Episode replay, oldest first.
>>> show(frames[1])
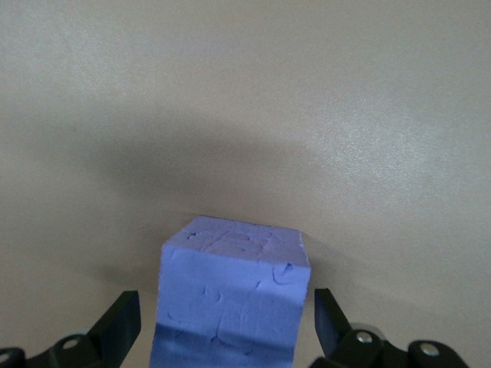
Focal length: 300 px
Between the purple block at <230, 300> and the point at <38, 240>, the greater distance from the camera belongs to the point at <38, 240>.
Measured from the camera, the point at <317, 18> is 160 mm away.
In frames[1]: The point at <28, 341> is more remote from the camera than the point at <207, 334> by 72 mm.
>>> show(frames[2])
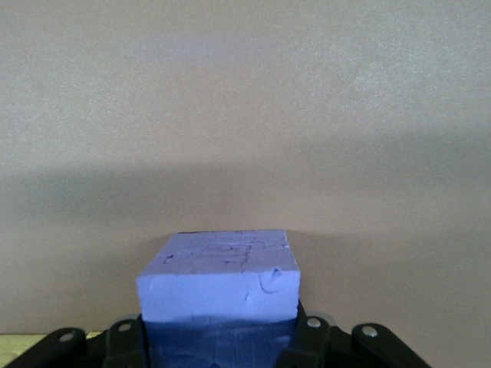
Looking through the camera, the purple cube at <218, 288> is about 110 mm away.
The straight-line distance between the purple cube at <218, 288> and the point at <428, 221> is 125 mm.
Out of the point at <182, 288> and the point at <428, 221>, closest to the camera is the point at <182, 288>.
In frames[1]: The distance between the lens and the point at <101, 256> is 188 mm.
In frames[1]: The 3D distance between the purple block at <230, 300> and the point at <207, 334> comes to 19 mm.
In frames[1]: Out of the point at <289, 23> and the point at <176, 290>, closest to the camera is the point at <176, 290>.
